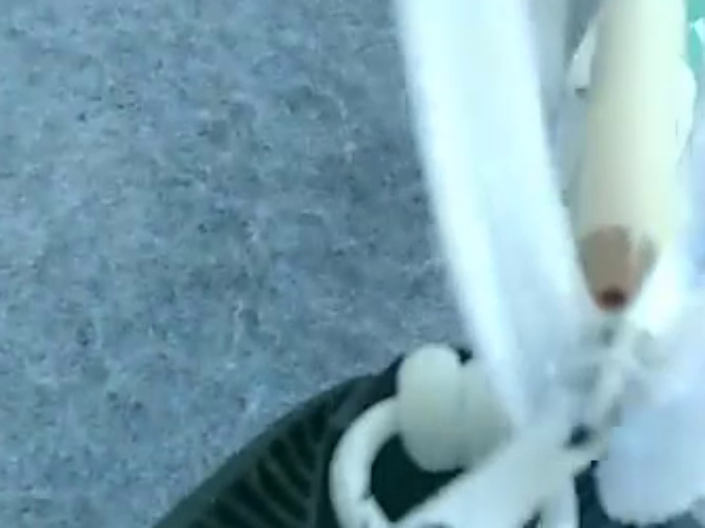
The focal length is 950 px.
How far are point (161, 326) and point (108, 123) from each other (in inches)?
2.44

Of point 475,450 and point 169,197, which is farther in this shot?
point 169,197

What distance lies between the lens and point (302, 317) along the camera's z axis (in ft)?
0.773

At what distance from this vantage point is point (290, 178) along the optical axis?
25.5 cm

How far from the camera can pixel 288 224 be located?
0.248 m

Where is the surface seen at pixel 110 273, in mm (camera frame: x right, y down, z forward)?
(-57, 2, 241)

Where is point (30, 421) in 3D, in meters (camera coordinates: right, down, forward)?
(-0.069, 0.034, 0.224)

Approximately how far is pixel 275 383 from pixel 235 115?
0.260 ft

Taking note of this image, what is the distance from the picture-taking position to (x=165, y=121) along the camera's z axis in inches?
10.38

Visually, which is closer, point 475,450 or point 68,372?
point 475,450

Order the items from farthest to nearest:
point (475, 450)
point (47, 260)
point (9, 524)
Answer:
1. point (47, 260)
2. point (9, 524)
3. point (475, 450)

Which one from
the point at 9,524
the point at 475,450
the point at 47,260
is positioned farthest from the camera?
the point at 47,260

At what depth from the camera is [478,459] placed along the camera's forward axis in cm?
10.8

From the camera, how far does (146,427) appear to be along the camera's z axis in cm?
22.3

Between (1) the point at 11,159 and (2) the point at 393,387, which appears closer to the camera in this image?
(2) the point at 393,387

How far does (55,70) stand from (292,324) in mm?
100

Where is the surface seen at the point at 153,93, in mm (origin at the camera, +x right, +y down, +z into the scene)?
(-53, -46, 268)

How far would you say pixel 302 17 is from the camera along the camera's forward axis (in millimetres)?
283

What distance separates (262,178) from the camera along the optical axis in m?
0.255

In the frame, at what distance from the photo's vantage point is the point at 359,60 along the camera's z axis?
276 mm

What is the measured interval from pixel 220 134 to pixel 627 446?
0.183 metres

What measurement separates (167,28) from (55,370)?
10.5 centimetres

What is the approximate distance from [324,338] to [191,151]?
0.213ft
